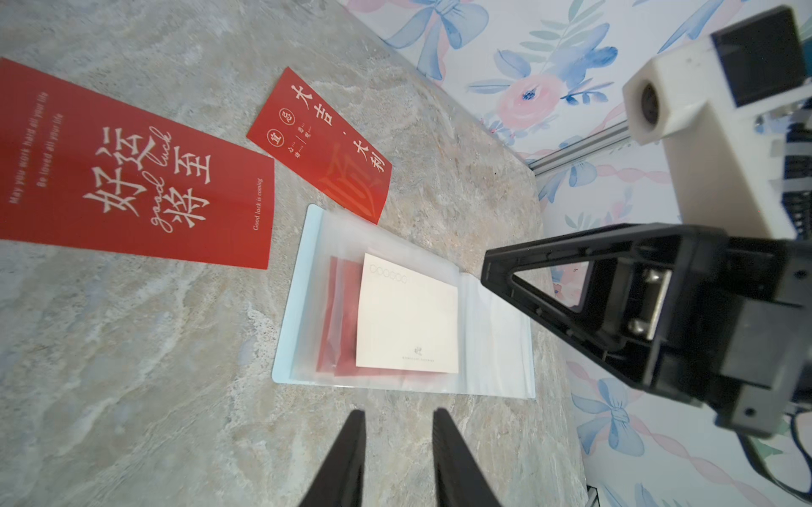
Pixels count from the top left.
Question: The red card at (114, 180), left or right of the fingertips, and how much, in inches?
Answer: Left: 6.7 inches.

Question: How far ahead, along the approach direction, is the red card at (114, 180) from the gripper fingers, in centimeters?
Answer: About 10.8 centimeters.

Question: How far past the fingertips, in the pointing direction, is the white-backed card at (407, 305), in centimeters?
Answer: About 17.1 centimeters.

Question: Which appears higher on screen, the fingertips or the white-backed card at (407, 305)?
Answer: The white-backed card at (407, 305).

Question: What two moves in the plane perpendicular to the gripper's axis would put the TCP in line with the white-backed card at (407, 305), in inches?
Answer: Right: 0.3 inches and down: 3.1 inches.

